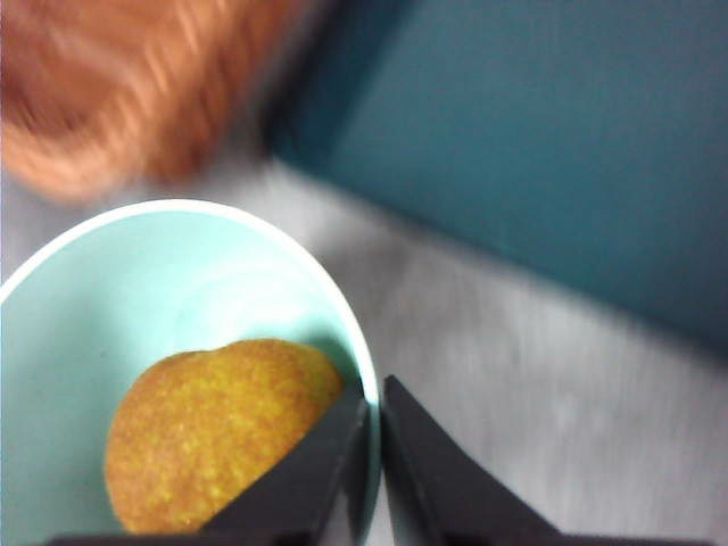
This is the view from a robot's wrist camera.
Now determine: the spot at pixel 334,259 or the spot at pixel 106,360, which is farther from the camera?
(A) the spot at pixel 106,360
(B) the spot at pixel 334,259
B
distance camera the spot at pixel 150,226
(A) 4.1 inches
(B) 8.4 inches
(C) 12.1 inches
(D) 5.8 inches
D
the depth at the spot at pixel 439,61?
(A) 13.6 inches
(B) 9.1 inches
B
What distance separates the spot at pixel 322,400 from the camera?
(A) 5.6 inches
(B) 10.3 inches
A
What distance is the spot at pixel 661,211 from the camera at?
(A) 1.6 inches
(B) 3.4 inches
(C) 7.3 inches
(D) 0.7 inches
C
